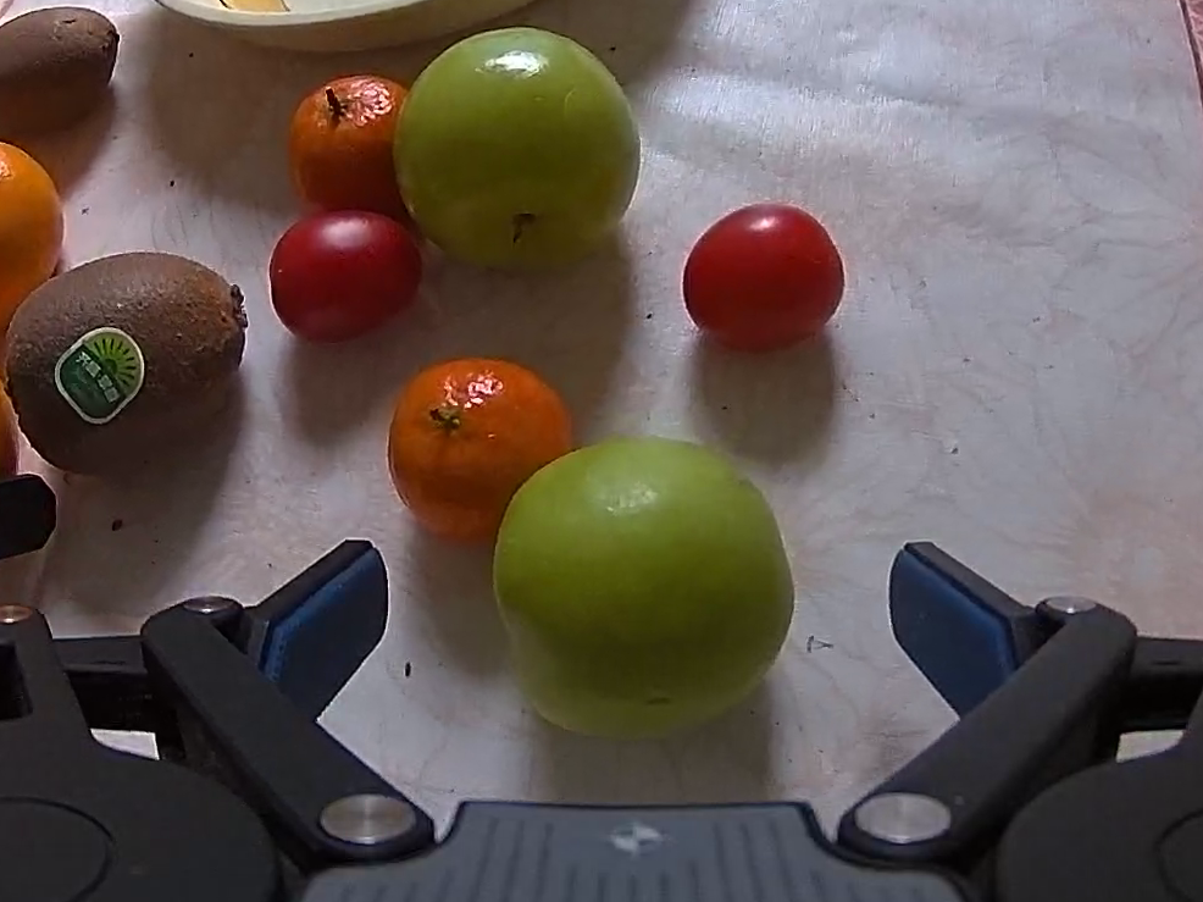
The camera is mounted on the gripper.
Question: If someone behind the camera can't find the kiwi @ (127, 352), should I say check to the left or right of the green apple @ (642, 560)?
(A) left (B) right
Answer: A

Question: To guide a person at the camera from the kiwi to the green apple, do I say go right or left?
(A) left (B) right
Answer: B

